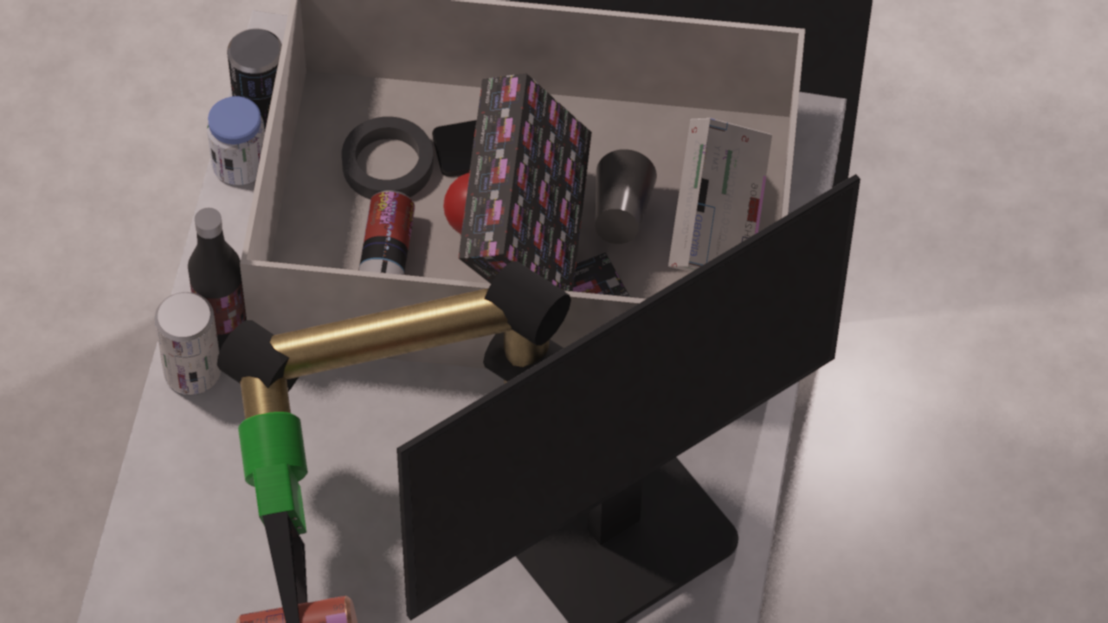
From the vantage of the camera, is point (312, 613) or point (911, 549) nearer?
point (312, 613)

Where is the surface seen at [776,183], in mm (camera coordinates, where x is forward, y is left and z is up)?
(4143, -264, 153)

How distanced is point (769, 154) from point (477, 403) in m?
0.719

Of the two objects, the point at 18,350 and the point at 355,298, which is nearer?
the point at 355,298

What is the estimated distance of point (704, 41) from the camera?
13.412ft

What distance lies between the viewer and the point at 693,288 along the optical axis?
351.8cm

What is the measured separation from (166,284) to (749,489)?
144.2cm

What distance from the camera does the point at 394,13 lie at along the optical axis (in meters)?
4.110

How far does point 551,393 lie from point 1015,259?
1.789 meters

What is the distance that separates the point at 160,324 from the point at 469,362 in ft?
1.187

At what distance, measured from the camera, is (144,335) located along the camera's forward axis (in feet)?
16.591

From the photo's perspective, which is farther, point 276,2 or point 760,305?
point 276,2

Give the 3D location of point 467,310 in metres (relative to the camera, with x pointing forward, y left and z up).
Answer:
(3.706, 0.092, 0.001)

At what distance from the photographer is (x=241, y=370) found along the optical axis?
375.6 centimetres

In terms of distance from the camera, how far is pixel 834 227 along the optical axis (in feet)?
11.861

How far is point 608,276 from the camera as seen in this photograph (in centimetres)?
403.2

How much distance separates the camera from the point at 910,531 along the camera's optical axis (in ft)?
16.046
